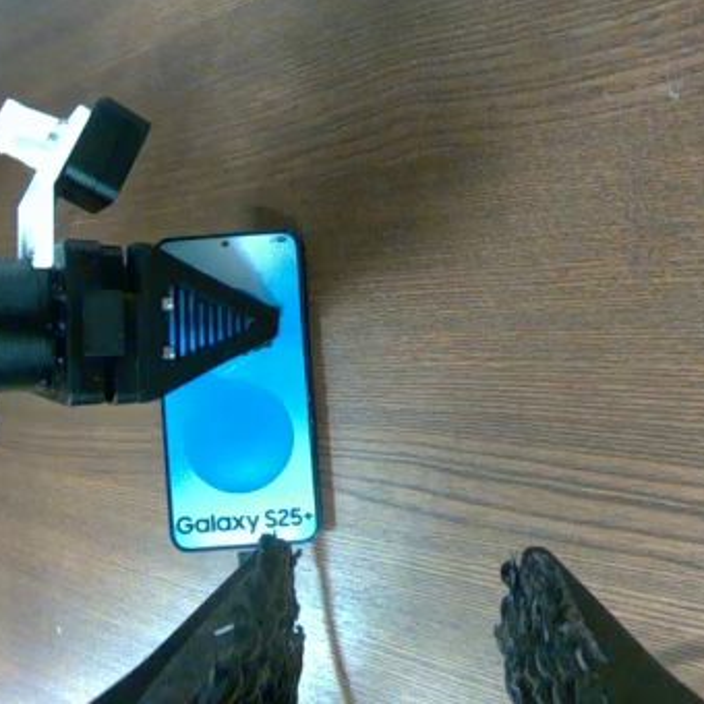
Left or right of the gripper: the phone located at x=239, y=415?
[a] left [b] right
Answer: a
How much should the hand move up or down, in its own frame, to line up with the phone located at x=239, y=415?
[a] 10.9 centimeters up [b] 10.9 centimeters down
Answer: b
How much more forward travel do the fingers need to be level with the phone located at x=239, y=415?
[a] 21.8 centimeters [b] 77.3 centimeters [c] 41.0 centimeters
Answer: a
